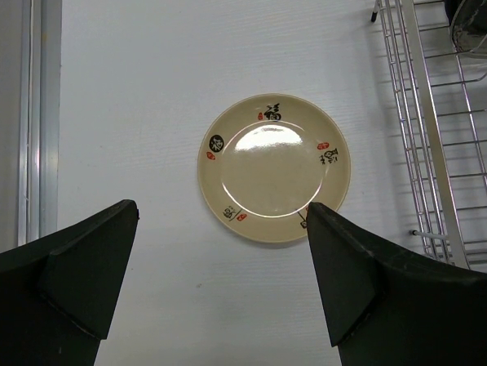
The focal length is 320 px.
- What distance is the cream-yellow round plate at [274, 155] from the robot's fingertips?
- 7.7 inches away.
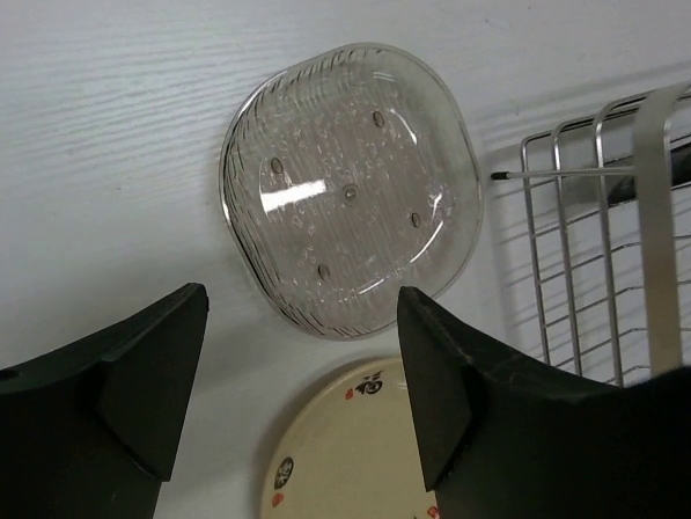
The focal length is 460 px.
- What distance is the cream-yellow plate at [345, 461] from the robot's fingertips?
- 6.3 inches away.
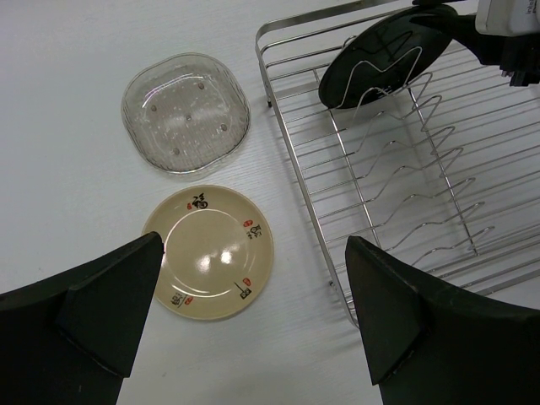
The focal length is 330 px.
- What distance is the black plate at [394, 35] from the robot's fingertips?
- 10.7 inches away.
